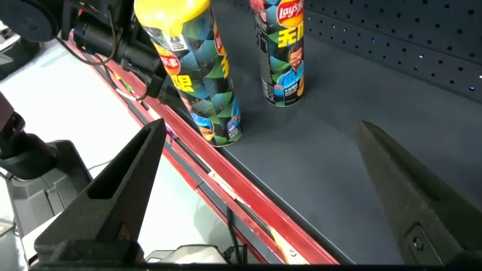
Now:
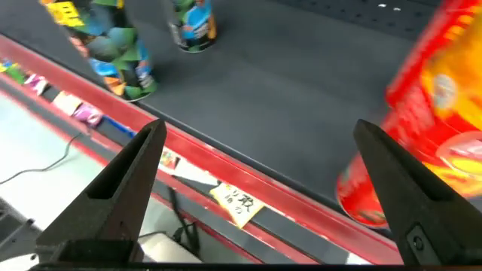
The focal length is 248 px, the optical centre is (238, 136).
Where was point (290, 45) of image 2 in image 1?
[381, 112]
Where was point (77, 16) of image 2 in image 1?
[190, 85]
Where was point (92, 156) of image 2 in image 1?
[168, 158]
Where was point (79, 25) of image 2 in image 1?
[190, 91]
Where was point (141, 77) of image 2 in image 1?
[230, 129]
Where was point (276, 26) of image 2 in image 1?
[368, 88]
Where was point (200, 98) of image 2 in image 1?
[279, 155]
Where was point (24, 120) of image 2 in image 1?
[124, 115]
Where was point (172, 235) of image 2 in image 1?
[223, 252]
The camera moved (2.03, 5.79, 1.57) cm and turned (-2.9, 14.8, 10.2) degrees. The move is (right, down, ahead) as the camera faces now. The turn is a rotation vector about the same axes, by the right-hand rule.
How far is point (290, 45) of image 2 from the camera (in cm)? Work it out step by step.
Match in image 1: (381, 112)
Lens distortion: small
With the camera's turn undone = (381, 112) rotated by (2.9, -14.8, -10.2) degrees = (300, 85)
Parallax in y = 85 - 45 = 40 px
Pixels from centre = 85 - 136 = -51 px
Depth = (focal length × move down - pixels from centre × move ahead) / parallax = (248 × 5.79 - (-51) × 1.57) / 40 = (1435.92 - (-80.07)) / 40 = 1515.99 / 40 = 37.9 cm
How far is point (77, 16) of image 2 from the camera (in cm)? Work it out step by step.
Match in image 1: (190, 85)
Lens distortion: small
With the camera's turn undone = (190, 85) rotated by (2.9, -14.8, -10.2) degrees = (107, 83)
Parallax in y = 83 - 16 = 67 px
Pixels from centre = 83 - 136 = -53 px
Depth = (focal length × move down - pixels from centre × move ahead) / parallax = (248 × 5.79 - (-53) × 1.57) / 67 = (1435.92 - (-83.21)) / 67 = 1519.13 / 67 = 22.7 cm
